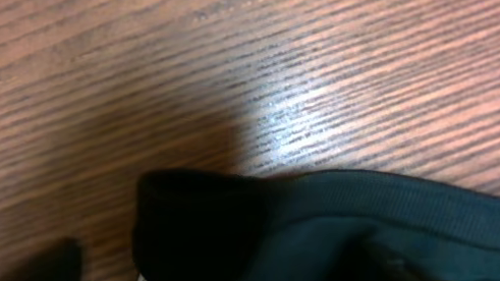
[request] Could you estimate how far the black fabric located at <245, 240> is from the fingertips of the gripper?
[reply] 0.9cm.
